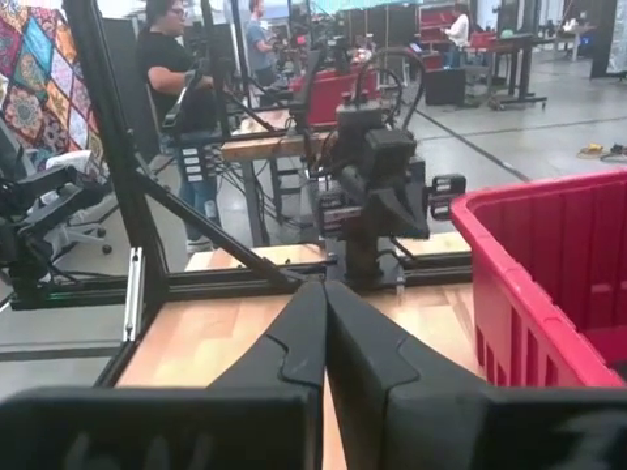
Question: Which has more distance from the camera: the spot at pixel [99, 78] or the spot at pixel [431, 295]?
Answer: The spot at pixel [431, 295]

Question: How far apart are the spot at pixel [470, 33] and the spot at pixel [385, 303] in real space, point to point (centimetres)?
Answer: 565.8 cm

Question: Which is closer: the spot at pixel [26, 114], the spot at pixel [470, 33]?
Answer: The spot at pixel [26, 114]

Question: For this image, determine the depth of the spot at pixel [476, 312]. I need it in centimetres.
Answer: 50.4 cm

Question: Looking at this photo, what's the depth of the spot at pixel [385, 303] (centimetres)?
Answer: 67.1 cm

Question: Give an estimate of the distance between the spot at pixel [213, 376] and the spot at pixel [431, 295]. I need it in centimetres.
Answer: 35.4 cm

